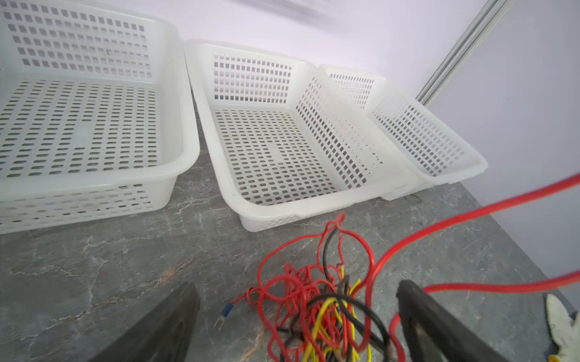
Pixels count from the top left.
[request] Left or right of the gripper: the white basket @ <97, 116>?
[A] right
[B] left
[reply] [B]
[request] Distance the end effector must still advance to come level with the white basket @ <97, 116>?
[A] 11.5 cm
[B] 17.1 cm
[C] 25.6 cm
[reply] [C]
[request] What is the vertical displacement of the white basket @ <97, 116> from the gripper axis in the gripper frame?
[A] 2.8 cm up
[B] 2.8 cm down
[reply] [A]
